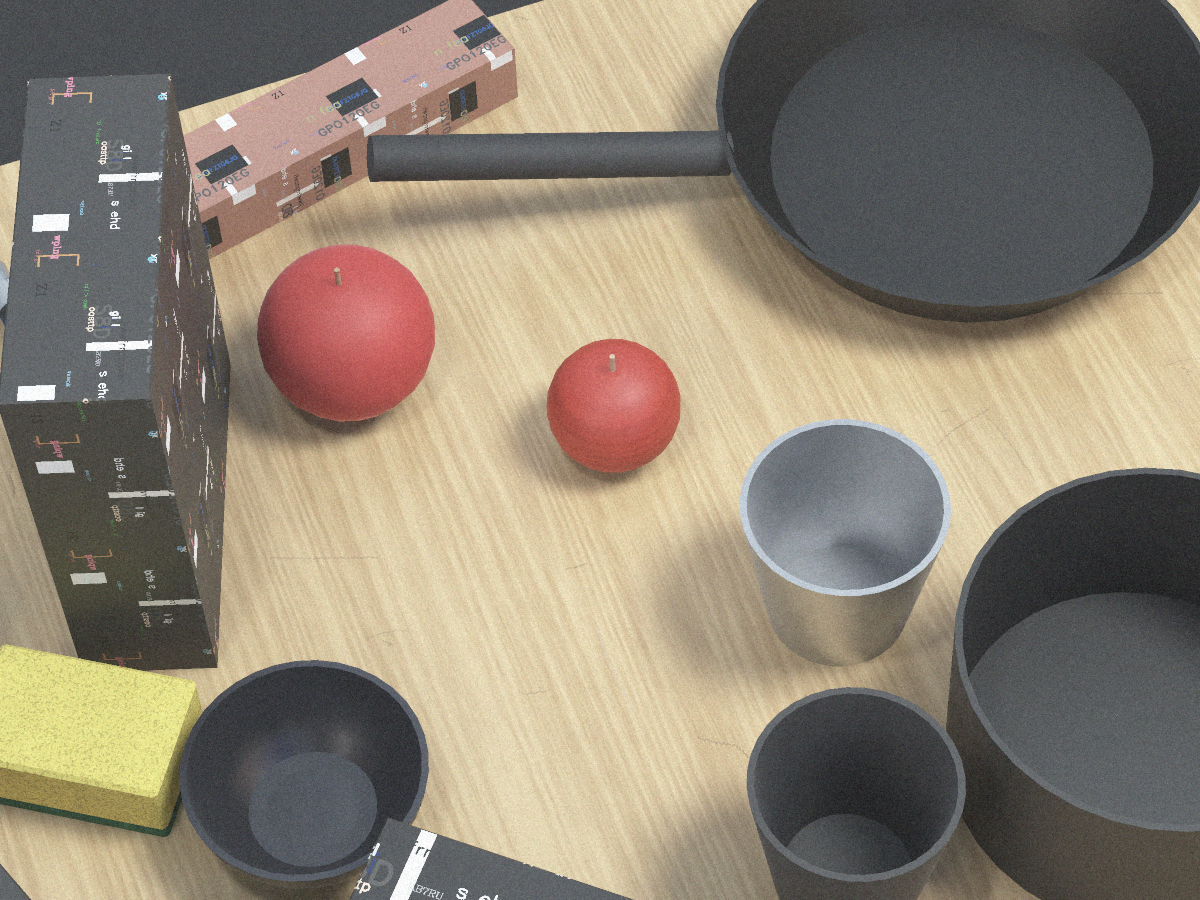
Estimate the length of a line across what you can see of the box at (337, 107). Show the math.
Actual size: about 5.2 cm
Endpoints: (317, 68), (366, 162)
Size in the image = sqrt((366 - 317)^2 + (162 - 68)^2) = 106 px
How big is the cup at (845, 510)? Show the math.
Actual size: about 10.5 cm
Endpoints: (820, 421), (885, 650)
Size in the image = sqrt((885 - 820)^2 + (650 - 421)^2) = 238 px
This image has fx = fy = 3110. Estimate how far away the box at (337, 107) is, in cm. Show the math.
Distance from the camera = focal length * actual size / size in the image = 3110 * 5.2 / 106 = 152.6 cm
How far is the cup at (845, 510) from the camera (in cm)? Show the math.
Distance from the camera = focal length * actual size / size in the image = 3110 * 10.5 / 238 = 137.2 cm
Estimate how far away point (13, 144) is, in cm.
232.7
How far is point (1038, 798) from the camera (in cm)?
123.0
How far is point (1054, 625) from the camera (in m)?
1.366
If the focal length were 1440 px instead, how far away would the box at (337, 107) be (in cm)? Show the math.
Distance from the camera = focal length * actual size / size in the image = 1440 * 5.2 / 106 = 70.6 cm
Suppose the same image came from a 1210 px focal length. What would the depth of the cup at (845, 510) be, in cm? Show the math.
Distance from the camera = focal length * actual size / size in the image = 1210 * 10.5 / 238 = 53.4 cm
